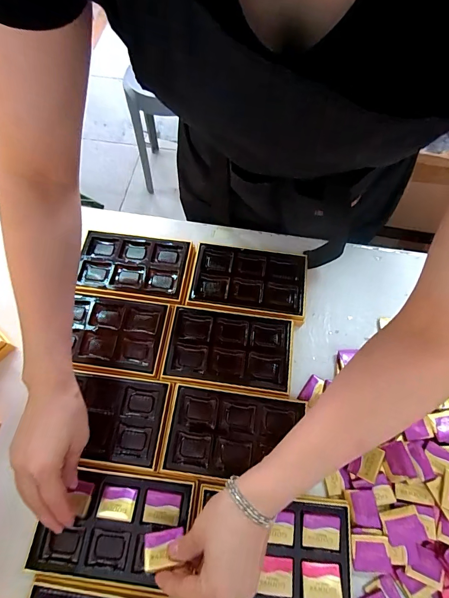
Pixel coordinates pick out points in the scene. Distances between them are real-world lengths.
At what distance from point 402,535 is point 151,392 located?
0.32 metres

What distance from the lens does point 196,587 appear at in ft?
0.91

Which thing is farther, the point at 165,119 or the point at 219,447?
the point at 165,119

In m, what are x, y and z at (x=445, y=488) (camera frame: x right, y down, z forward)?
(0.241, 0.207, 0.370)

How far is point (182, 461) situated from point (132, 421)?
0.08m

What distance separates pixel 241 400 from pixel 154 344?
0.14 meters

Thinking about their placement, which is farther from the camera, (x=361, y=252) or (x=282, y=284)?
(x=361, y=252)

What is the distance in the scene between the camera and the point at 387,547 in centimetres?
36.8

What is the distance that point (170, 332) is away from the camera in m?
0.46

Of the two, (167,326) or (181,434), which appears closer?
(181,434)

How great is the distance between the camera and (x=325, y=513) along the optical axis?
0.37 meters

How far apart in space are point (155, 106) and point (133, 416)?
1.17 m

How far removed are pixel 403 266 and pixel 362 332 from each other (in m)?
0.14

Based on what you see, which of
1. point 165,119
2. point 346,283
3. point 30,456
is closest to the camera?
point 30,456

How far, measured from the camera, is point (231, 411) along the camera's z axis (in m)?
0.42

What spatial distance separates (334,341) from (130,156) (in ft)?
4.66

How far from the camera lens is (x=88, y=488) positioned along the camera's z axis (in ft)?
1.21

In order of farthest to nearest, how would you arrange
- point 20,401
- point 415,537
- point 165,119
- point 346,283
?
point 165,119
point 346,283
point 20,401
point 415,537

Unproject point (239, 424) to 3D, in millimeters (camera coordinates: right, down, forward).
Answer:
(18, 155, 416)

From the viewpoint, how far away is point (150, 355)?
442 millimetres

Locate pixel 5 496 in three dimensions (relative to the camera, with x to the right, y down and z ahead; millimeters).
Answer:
(-255, 230, 395)

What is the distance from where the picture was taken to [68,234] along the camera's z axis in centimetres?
34.9

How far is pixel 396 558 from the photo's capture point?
36.5 cm
